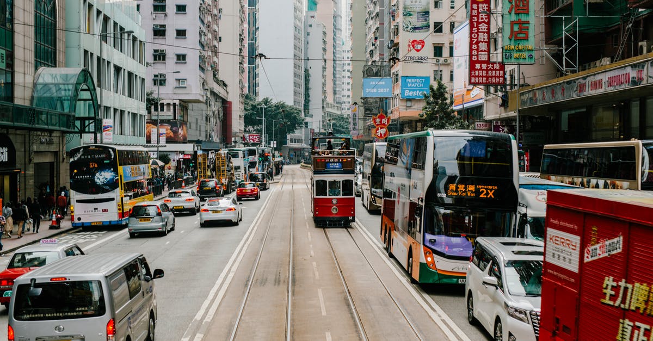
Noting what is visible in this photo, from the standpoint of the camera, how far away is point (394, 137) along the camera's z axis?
21297 mm

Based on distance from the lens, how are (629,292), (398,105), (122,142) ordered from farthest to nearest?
1. (398,105)
2. (122,142)
3. (629,292)

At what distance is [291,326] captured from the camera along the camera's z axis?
39.9 ft

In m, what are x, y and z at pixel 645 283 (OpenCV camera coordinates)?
(2.83, 1.00, 5.48)

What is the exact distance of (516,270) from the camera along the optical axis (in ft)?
34.8

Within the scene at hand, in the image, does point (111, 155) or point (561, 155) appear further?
point (111, 155)

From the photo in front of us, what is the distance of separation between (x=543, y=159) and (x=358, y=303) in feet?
39.9

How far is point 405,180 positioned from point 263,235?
37.0ft

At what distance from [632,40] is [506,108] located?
10.6m

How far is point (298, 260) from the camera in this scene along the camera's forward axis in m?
20.8

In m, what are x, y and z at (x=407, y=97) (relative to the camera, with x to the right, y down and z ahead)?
(8.57, -7.73, 65.50)

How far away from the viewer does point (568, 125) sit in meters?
32.5

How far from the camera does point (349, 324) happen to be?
12.4 metres

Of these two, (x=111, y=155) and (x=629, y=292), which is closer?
(x=629, y=292)

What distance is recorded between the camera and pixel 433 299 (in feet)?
48.4

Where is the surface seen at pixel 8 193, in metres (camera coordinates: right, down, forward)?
(-17.04, 1.22, 33.09)

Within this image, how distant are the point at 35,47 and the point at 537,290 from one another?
35099 mm

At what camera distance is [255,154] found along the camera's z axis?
73.4 meters

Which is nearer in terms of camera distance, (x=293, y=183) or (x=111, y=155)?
(x=111, y=155)

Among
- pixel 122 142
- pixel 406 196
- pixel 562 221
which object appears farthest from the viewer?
pixel 122 142

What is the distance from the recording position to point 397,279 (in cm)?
1731

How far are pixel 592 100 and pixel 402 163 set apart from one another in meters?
13.4

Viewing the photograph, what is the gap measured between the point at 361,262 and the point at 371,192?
18386 millimetres
